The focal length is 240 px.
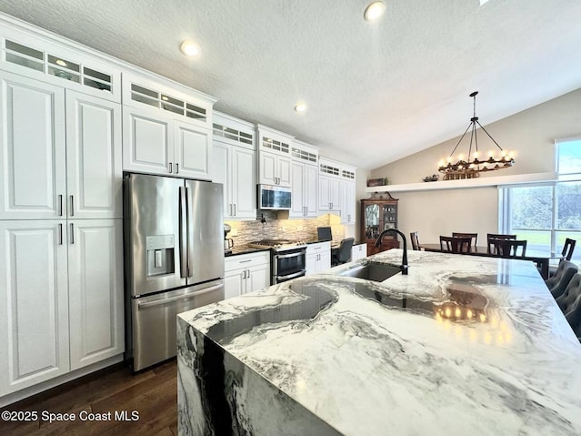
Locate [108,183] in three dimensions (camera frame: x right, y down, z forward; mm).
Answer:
(-1505, -286, 2012)

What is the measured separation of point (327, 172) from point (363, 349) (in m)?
4.55

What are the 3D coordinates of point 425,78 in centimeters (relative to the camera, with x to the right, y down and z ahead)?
(173, -179, 313)

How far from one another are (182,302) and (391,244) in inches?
206

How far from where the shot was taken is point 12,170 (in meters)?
1.63

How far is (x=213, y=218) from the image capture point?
8.40ft

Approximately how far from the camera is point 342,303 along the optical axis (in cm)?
120

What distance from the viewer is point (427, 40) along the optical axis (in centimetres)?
249

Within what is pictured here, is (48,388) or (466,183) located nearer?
(48,388)

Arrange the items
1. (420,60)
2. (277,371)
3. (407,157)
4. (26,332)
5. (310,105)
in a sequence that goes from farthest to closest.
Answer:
(407,157) → (310,105) → (420,60) → (26,332) → (277,371)

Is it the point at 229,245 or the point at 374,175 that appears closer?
the point at 229,245

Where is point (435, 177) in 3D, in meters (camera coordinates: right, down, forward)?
(3.41, -0.96, 5.73)

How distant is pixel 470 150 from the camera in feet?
18.3

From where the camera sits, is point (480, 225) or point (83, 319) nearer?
point (83, 319)

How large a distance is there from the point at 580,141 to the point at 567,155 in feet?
0.89

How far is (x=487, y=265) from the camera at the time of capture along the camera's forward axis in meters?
2.05

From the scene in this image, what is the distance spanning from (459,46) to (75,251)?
13.7 feet

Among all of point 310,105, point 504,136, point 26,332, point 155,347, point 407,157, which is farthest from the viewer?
point 407,157

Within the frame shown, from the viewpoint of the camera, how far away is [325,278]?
5.36 ft

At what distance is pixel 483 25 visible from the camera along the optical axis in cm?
245

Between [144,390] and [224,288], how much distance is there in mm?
1095

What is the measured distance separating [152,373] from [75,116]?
7.16 feet

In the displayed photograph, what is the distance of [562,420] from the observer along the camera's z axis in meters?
0.52
